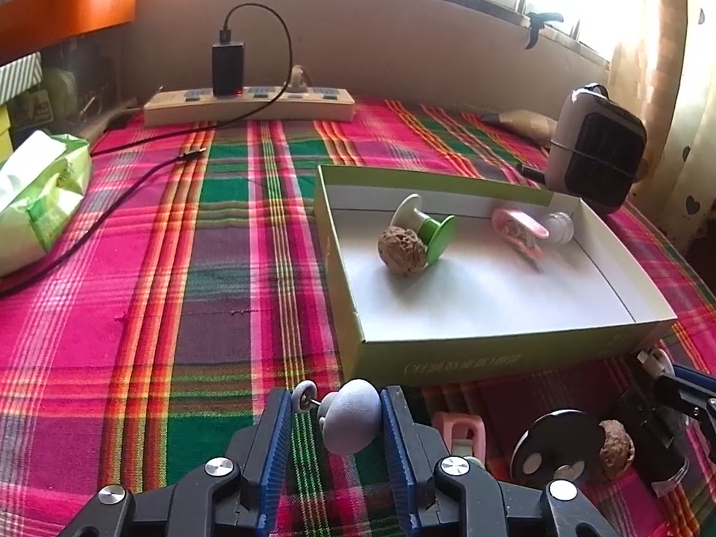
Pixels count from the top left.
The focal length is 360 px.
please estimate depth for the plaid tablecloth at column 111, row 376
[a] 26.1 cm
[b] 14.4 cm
[b] 14.4 cm

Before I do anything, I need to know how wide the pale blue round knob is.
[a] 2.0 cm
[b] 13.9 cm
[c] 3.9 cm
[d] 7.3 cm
[a] 2.0 cm

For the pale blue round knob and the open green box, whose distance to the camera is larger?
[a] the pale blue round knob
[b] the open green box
[b] the open green box

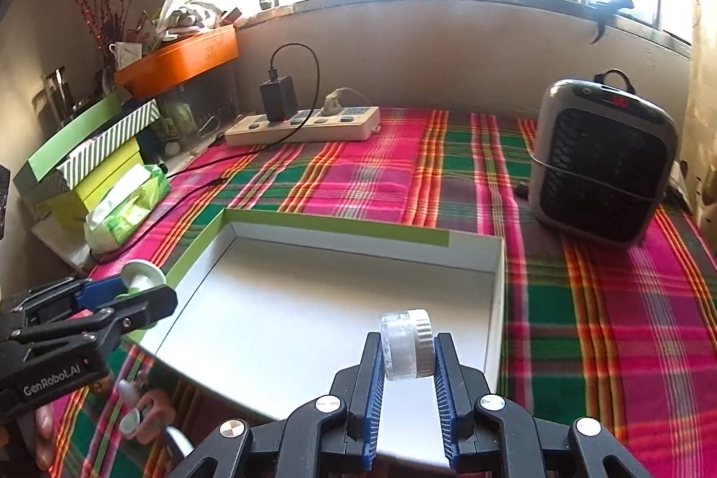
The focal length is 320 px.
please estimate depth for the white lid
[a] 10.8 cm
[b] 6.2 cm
[a] 10.8 cm

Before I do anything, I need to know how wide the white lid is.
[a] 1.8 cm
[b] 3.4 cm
[a] 1.8 cm

